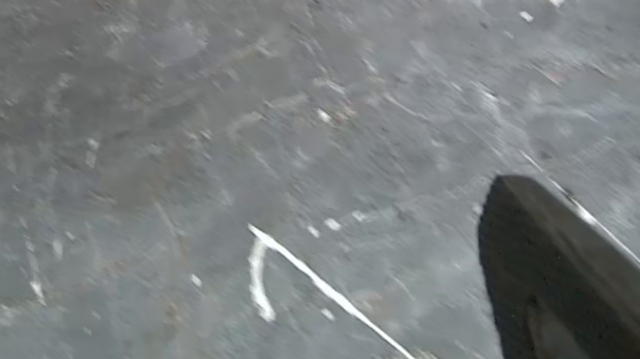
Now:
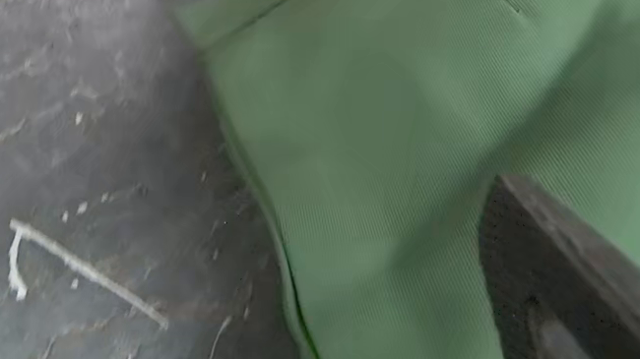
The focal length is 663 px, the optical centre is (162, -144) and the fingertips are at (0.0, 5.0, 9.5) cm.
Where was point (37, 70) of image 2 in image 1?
[275, 51]
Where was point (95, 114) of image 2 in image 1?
[343, 113]
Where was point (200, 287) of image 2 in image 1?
[481, 347]
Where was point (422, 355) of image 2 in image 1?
out of view
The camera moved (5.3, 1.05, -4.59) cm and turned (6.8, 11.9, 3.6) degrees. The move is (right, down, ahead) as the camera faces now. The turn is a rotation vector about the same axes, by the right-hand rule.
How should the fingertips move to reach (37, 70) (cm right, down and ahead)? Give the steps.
Same point in image 1: (275, 51)
Lens distortion: small
With the camera's turn undone = (275, 51) rotated by (-6.8, -11.9, -3.6) degrees = (153, 133)
Parallax in x = 153 - 37 = 116 px
Pixels from centre = 153 - 162 = -9 px
Depth = (focal length * move right - pixels from centre * move ahead) / parallax = (663 * 5.3 - (-9) * (-4.59)) / 116 = (3513.9 - 41.31) / 116 = 3472.59 / 116 = 29.9 cm
Right of the camera: about -5.6 cm
Down from the camera: about 9.1 cm
Offset = (right, down, depth) - fingertips = (-5.6, 9.1, 29.9) - (0.0, 5.0, 9.5) = (-5.6, 4.1, 20.4) cm
If I closed now, would that point be between the fingertips? no
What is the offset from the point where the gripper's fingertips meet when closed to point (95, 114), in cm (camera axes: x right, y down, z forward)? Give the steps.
Same point in image 1: (343, 113)
Lens distortion: small
With the camera's turn undone = (343, 113) rotated by (-6.8, -11.9, -3.6) degrees = (225, 189)
Parallax in x = 225 - 95 = 130 px
Pixels from centre = 225 - 162 = 63 px
Depth = (focal length * move right - pixels from centre * move ahead) / parallax = (663 * 5.3 - 63 * (-4.59)) / 130 = (3513.9 - (-289.17)) / 130 = 3803.07 / 130 = 29.3 cm
Right of the camera: about -3.0 cm
Down from the camera: about 10.7 cm
Offset = (right, down, depth) - fingertips = (-3.0, 10.7, 29.3) - (0.0, 5.0, 9.5) = (-3.0, 5.7, 19.8) cm
If I closed now, would that point be between the fingertips? no
